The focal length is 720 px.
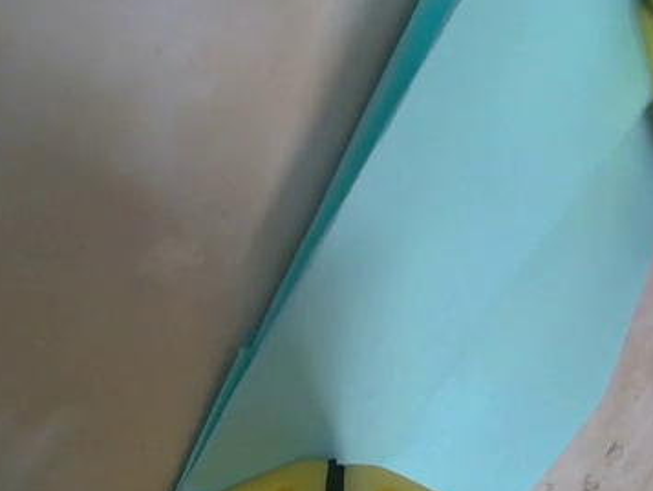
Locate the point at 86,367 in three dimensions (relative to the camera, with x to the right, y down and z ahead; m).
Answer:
(-0.022, 0.011, 0.066)

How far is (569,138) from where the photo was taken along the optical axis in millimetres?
104

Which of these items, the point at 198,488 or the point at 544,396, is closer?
the point at 198,488

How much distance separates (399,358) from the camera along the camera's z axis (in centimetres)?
9.5

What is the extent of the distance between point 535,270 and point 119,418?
7.1 centimetres

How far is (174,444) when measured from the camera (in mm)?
76

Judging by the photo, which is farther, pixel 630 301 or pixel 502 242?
pixel 630 301

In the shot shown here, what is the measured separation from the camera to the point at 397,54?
0.079m

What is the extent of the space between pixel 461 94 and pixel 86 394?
0.053m

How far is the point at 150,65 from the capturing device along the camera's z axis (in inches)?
2.39

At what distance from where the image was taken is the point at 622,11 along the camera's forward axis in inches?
3.95

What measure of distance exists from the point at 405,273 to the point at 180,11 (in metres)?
0.043

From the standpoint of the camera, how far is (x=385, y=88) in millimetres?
80

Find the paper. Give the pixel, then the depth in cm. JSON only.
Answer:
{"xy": [522, 200], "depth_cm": 10.2}

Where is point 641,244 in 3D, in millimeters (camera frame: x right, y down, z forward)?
(62, 0, 142)

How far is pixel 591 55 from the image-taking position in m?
0.099

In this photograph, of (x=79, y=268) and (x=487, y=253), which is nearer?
(x=79, y=268)
